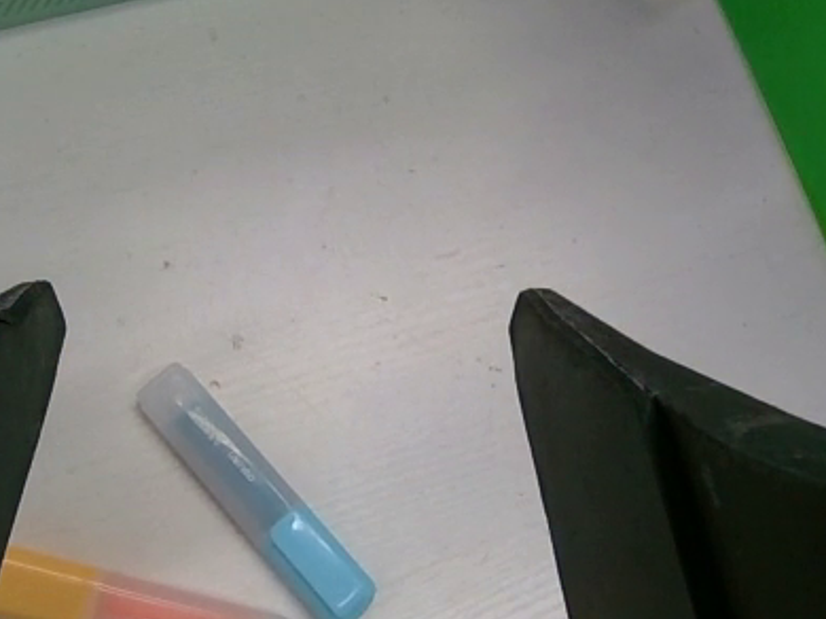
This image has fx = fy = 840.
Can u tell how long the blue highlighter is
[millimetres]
118mm
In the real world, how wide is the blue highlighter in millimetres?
24mm
